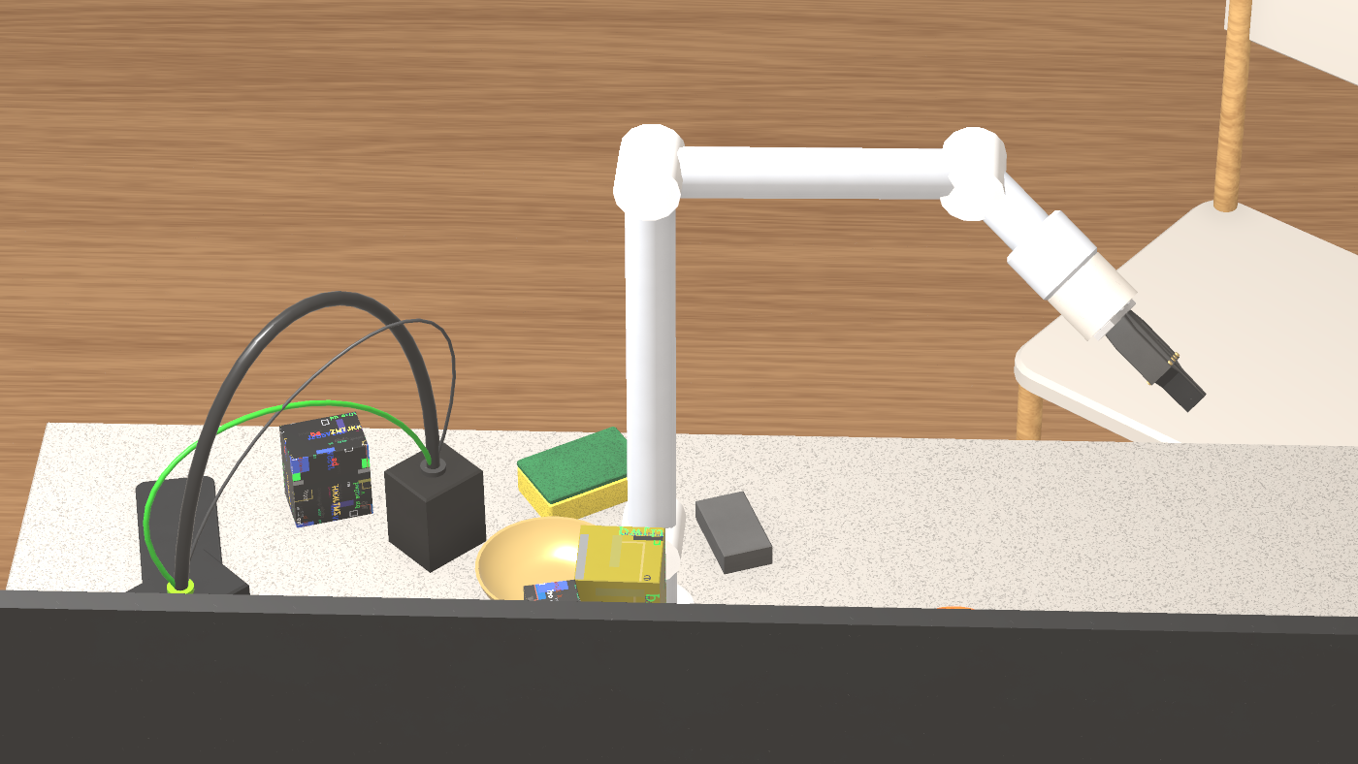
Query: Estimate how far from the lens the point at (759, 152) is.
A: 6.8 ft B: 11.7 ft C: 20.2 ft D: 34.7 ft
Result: B
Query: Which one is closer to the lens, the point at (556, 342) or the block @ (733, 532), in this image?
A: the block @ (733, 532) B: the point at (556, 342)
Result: A
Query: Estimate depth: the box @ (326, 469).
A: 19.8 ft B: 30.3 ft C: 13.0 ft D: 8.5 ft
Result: C
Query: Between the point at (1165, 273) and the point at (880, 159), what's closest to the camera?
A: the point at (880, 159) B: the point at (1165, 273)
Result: A
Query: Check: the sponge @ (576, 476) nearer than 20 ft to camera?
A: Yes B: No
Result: A
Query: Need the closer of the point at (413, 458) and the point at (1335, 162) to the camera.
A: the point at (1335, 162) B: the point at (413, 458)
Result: B
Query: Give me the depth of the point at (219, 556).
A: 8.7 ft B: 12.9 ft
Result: B
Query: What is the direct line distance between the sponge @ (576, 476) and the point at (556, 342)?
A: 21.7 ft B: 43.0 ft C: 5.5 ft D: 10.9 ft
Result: C
